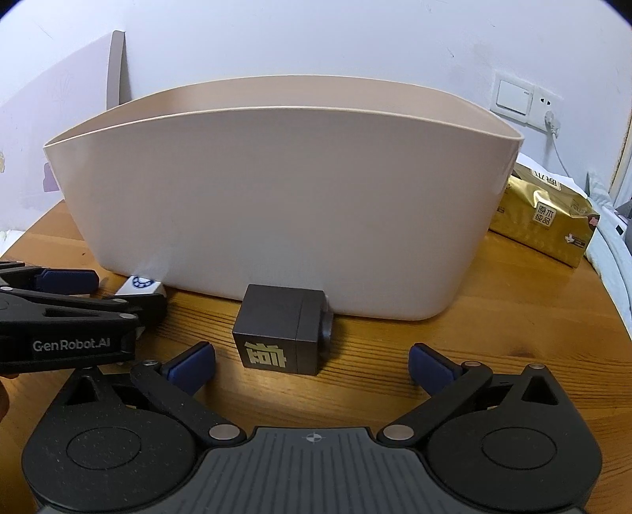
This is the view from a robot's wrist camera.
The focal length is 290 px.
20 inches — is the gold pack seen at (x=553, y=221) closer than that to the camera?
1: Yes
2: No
1
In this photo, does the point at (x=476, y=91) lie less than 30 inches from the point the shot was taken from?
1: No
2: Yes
2
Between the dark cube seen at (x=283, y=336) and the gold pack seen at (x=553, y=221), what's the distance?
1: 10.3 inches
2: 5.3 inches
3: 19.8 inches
1
